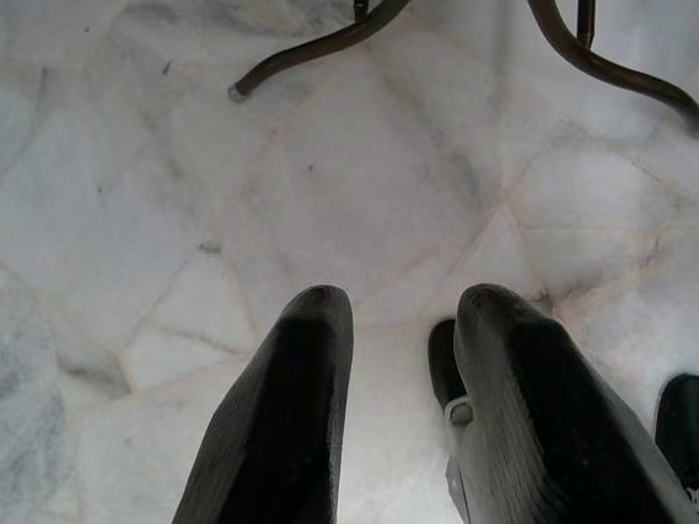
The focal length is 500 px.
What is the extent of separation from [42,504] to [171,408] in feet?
0.775

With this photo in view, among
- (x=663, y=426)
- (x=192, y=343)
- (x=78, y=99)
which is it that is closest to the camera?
(x=663, y=426)

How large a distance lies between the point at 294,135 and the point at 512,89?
0.316m

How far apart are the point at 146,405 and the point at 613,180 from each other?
720 millimetres

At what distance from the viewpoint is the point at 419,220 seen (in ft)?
2.250

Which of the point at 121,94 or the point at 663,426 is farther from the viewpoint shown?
the point at 121,94

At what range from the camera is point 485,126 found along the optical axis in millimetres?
687

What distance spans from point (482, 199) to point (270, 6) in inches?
17.06

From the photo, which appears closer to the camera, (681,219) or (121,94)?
(681,219)

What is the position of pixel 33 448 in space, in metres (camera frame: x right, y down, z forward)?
(-0.460, 0.272, 0.738)

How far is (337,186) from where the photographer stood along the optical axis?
27.97 inches

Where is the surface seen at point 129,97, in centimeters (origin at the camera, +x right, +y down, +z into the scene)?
(-34.1, -25.5, 78.8)

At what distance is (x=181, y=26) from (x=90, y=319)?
18.44 inches

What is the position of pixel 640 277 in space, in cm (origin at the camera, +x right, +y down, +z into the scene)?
(38.2, 2.0, 63.6)

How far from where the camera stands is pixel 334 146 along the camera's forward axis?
2.355ft

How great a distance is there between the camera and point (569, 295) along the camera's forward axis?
0.645 metres

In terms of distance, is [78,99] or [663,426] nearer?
[663,426]

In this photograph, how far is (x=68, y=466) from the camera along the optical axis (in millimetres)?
728

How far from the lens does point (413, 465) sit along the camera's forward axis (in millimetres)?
649

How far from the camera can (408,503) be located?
64.5 cm

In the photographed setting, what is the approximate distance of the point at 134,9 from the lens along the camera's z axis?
0.813m

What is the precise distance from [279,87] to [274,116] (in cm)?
4.4

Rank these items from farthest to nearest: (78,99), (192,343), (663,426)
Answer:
(78,99), (192,343), (663,426)
